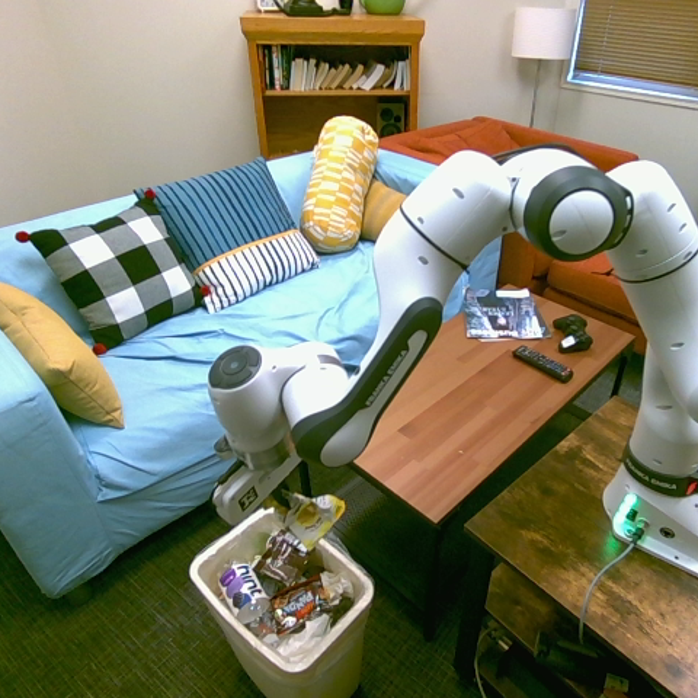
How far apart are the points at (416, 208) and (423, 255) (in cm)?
5.5
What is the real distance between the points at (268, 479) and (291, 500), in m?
0.116
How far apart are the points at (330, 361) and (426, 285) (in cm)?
17.7
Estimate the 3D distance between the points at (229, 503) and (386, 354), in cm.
32.5
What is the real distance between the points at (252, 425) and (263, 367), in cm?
8.1
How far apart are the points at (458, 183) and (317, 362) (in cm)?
28.5
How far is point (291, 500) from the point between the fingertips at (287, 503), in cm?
1.8
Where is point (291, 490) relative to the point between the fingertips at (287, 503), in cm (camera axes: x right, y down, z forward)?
1.3, -2.8, -2.7
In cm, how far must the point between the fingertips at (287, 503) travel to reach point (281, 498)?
4.9
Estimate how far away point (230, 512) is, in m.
0.801
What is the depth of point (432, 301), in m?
0.667
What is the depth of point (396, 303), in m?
0.664
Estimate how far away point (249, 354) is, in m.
0.715
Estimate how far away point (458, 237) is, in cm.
65.8
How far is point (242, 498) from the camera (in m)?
0.814
